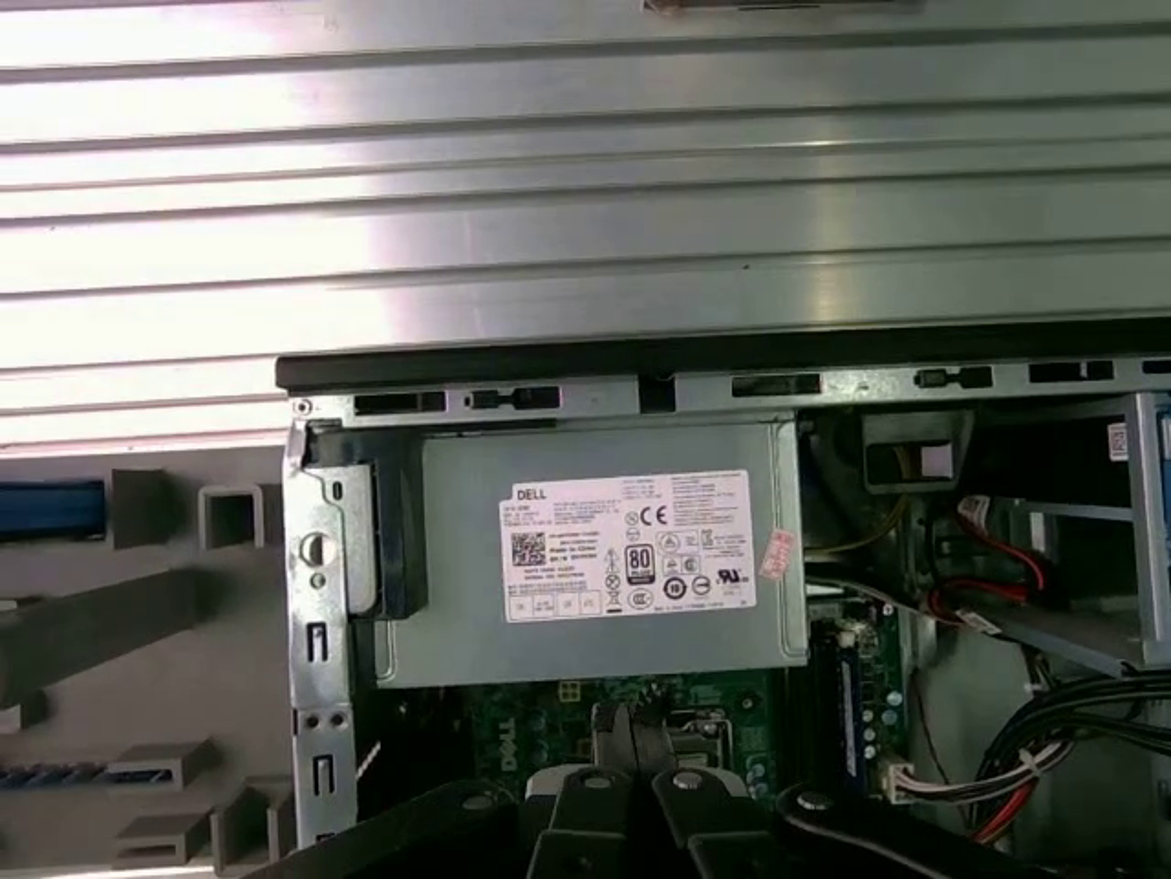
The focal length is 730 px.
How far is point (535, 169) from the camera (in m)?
0.385
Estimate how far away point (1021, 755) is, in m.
0.316
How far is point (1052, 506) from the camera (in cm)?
27.1
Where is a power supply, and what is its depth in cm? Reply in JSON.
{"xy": [586, 552], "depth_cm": 22.2}
